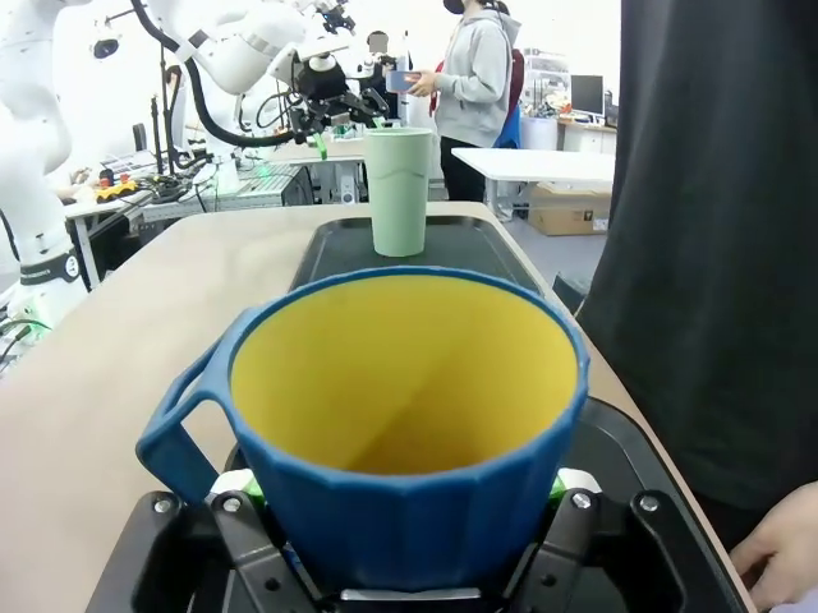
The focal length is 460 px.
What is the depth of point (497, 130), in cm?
206.1
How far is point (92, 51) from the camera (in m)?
1.63
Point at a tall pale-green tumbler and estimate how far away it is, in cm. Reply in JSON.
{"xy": [396, 152], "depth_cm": 52.5}
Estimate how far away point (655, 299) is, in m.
0.31
